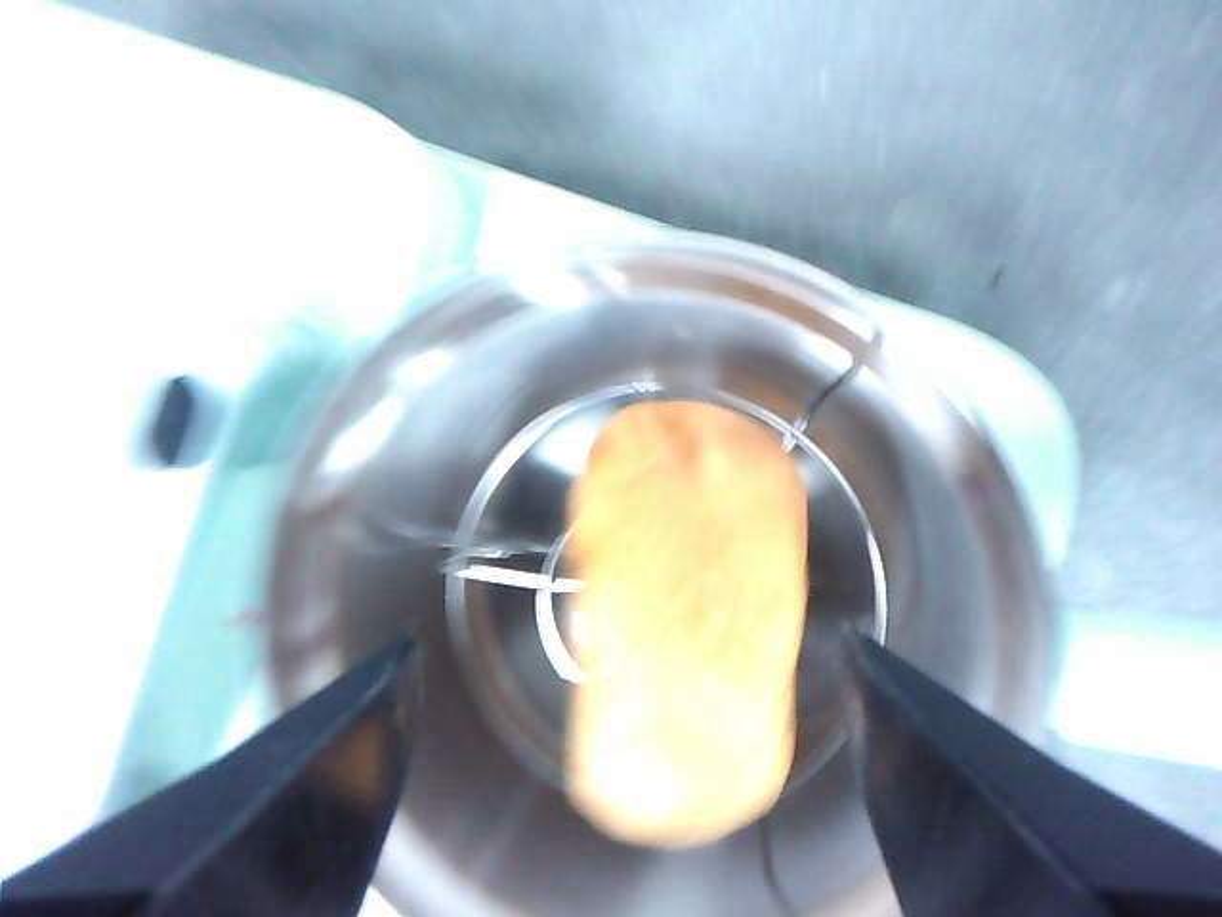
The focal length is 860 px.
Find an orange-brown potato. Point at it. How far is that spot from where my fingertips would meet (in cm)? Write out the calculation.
Where the fingertips would meet: at (633, 662), depth ~ 12.3 cm
Orange-brown potato: at (690, 495), depth ~ 19.2 cm
Ahead = object depth - fingertip depth = 19.2 - 12.3 = 6.9 cm
Right of the fingertips ~ 1.3 cm
Down from the fingertips ~ -2.1 cm
Total distance = sqrt(ahead**2 + right**2 + down**2) = sqrt(6.9**2 + 1.3**2 + (-2.1)**2) = 7.3 cm
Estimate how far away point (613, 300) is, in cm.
18.7
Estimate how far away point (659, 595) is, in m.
0.190
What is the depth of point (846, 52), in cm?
29.8
